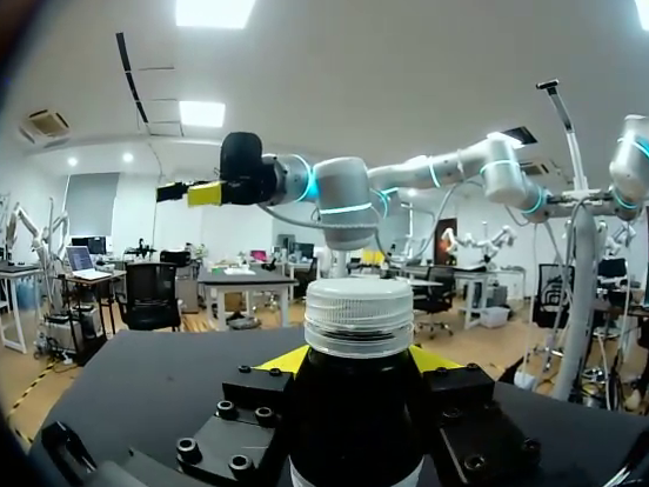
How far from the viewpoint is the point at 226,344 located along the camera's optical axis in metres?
0.540

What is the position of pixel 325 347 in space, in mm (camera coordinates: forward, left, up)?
(88, 0, -39)

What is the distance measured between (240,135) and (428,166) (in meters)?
0.489

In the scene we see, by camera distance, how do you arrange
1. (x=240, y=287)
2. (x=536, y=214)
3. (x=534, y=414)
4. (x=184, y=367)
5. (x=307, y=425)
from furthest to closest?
(x=240, y=287) → (x=536, y=214) → (x=184, y=367) → (x=534, y=414) → (x=307, y=425)

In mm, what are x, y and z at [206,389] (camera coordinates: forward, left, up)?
(319, 198, -231)

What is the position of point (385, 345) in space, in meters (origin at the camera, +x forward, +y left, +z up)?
(0.083, -0.021, -0.037)

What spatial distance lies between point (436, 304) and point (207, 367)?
3.104m

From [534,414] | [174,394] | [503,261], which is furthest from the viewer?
[503,261]

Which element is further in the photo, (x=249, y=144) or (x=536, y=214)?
(x=536, y=214)

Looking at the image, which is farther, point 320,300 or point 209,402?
point 209,402

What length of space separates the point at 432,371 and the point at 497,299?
4.800 m

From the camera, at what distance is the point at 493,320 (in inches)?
120.63

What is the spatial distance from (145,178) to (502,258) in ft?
22.847

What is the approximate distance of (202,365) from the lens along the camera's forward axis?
0.405m

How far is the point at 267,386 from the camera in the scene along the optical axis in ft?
0.229

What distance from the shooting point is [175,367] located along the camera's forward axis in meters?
0.368

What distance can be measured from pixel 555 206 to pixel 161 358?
122.7 cm

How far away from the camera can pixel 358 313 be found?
86 millimetres

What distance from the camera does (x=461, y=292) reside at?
4297mm

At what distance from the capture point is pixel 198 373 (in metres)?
0.367

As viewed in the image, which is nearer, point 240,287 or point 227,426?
point 227,426

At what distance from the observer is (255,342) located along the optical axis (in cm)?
57.3

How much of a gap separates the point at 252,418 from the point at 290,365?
3.3cm
